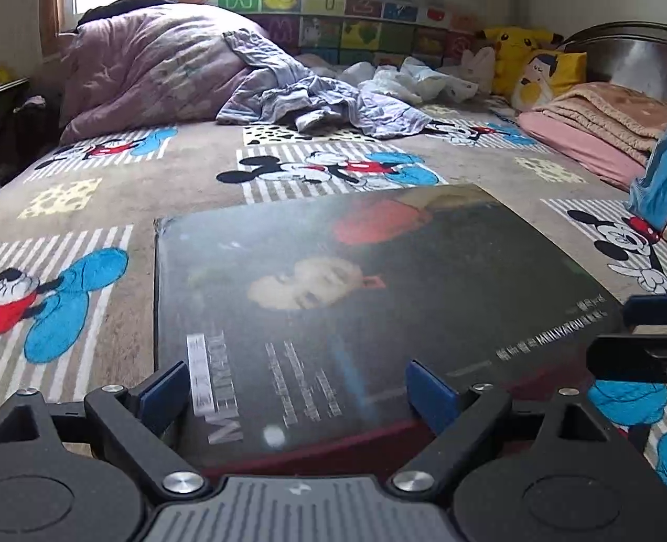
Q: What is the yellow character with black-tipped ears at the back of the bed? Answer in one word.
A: Pikachu
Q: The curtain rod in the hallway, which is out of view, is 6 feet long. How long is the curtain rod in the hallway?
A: 6 feet
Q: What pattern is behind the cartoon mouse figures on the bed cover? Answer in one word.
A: Stripes
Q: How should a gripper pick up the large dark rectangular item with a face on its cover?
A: Grip it firmly by an edge
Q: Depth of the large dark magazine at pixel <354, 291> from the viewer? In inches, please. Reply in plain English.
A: Looks like 7.7 inches.
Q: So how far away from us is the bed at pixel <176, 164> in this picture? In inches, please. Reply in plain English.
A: It's roughly 26.7 inches from the lens.
